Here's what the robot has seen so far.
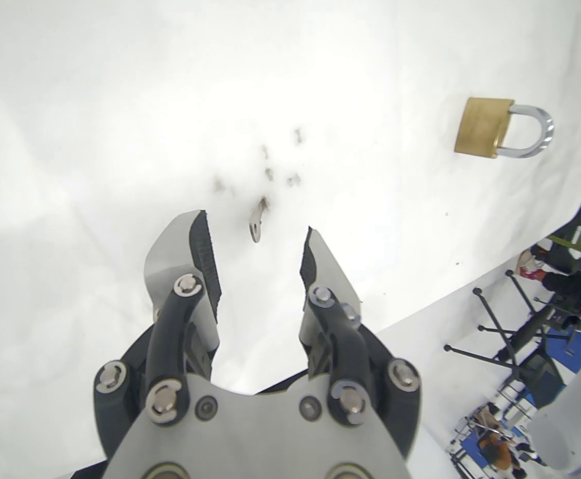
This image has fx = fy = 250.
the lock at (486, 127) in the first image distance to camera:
20 cm.
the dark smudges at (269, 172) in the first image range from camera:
15 cm.
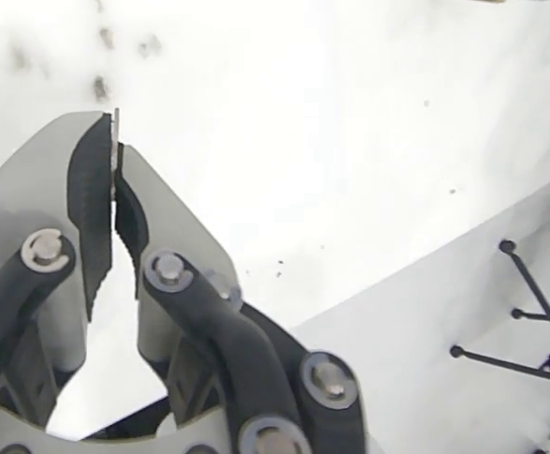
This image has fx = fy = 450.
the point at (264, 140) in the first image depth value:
14 cm.
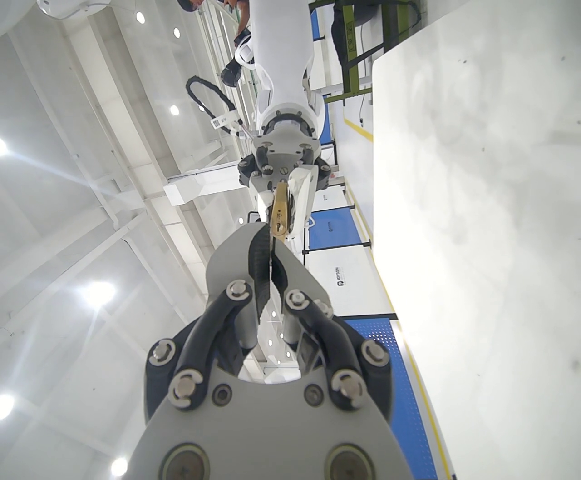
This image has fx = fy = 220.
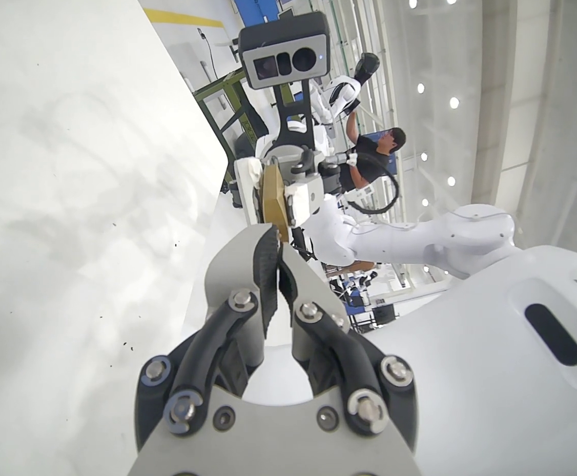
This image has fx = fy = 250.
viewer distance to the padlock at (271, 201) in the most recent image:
13 cm.
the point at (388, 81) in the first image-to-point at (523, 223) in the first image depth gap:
20 cm.
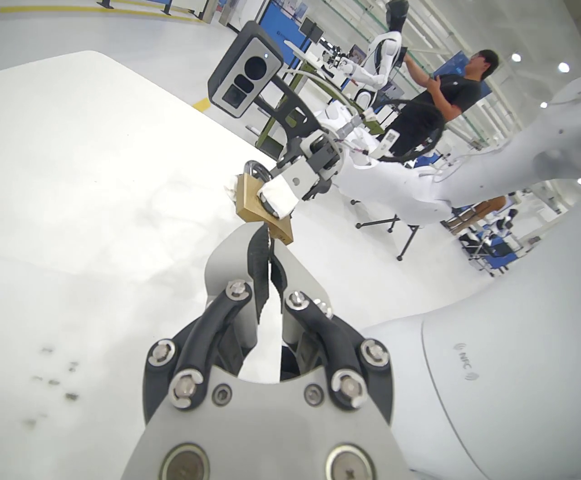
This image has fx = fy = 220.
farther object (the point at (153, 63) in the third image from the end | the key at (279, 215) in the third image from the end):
The point at (153, 63) in the third image from the end.
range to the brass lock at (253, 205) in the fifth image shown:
13 cm.
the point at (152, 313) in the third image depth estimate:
318 cm.
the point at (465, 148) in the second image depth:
35 cm.
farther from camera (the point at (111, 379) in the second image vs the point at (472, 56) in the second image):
The point at (472, 56) in the second image.
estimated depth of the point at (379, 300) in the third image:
265 cm.
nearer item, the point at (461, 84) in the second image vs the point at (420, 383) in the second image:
The point at (461, 84) in the second image.
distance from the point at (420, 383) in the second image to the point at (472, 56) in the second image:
265 cm.
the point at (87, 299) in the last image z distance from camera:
21 cm.
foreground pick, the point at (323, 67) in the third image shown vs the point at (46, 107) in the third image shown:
The point at (46, 107) in the third image shown.
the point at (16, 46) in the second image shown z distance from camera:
12 cm.
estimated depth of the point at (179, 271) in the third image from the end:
379 cm.
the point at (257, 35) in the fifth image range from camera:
15 cm.
